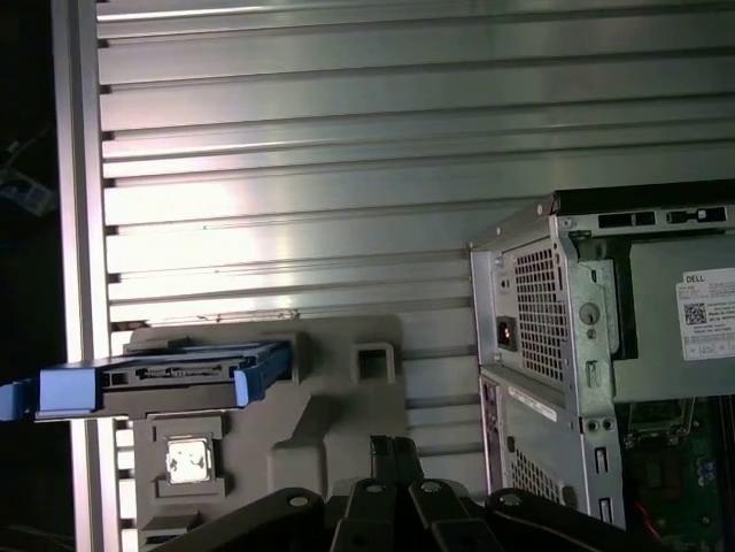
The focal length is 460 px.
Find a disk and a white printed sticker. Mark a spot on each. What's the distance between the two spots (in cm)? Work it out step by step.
Disk: at (160, 378), depth ≈ 21.5 cm
White printed sticker: at (706, 312), depth ≈ 21.7 cm
Offset in the image plane ≈ 26.5 cm
Depth offset = 21.7 − 21.5 = 0.2 cm
Straight-line distance = √(offset in the image plane² + depth offset²) = √(26.5² + 0.2²) = 26.5 cm
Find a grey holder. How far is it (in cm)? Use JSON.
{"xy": [334, 403], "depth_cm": 36.4}
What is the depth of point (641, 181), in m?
0.382
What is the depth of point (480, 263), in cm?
36.5
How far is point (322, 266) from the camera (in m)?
0.375
